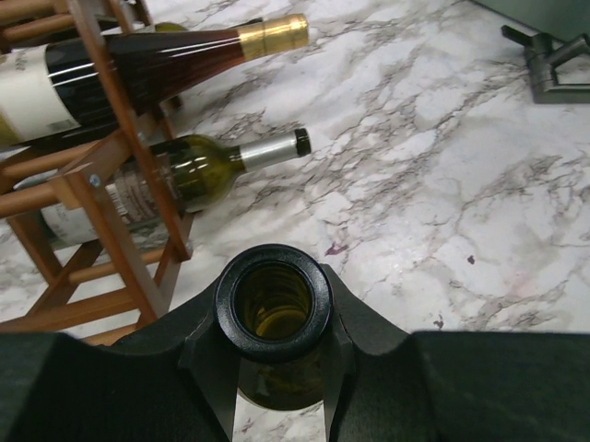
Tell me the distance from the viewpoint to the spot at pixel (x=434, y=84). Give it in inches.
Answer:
The distance from the camera to the spot at pixel (x=434, y=84) is 18.4 in.
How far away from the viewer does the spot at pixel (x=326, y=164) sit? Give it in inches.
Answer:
The spot at pixel (x=326, y=164) has a depth from the camera of 17.5 in.
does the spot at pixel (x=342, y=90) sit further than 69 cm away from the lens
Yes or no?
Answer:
no
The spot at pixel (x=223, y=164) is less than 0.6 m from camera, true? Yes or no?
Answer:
yes
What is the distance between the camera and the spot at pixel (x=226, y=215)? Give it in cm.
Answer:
The spot at pixel (x=226, y=215) sits 43.4 cm from the camera.
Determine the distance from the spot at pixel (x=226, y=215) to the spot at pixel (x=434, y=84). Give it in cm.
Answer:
A string stretched from the spot at pixel (x=226, y=215) to the spot at pixel (x=434, y=84) would measure 31.7 cm.
